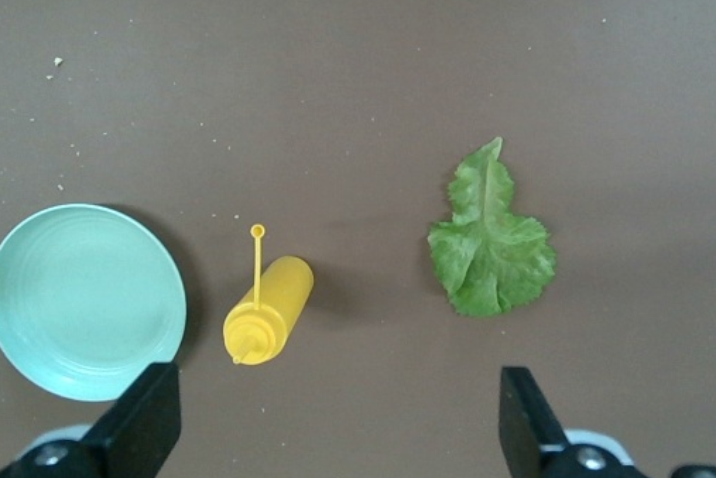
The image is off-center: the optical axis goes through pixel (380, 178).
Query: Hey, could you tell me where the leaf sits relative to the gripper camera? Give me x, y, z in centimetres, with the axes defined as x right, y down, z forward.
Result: (10.9, 7.5, 52.4)
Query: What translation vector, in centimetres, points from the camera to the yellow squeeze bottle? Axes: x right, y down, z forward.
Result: (-8.7, 10.4, 39.0)
